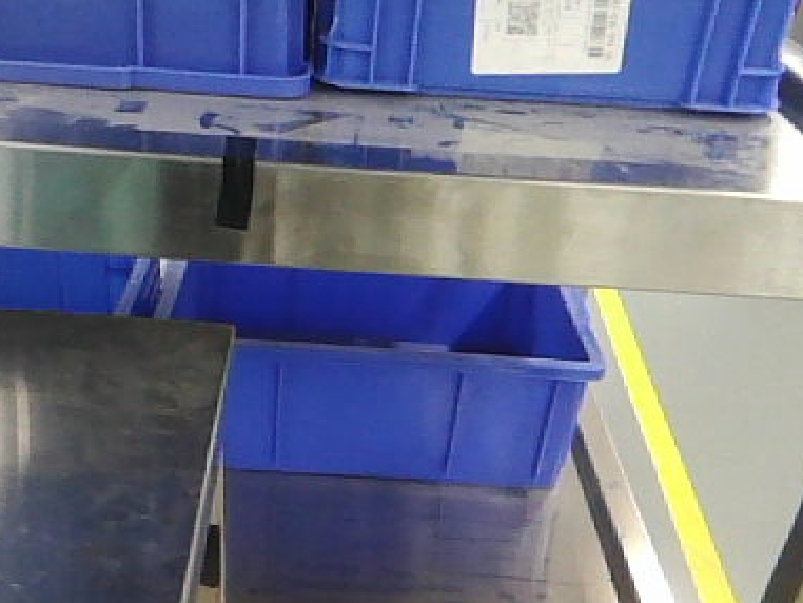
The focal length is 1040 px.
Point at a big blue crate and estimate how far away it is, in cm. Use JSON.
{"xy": [704, 11], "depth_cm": 67.2}
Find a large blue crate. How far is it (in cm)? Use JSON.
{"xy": [367, 374], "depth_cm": 106.5}
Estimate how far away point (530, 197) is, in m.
0.530
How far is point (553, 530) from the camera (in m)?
1.096
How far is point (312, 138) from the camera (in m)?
0.613
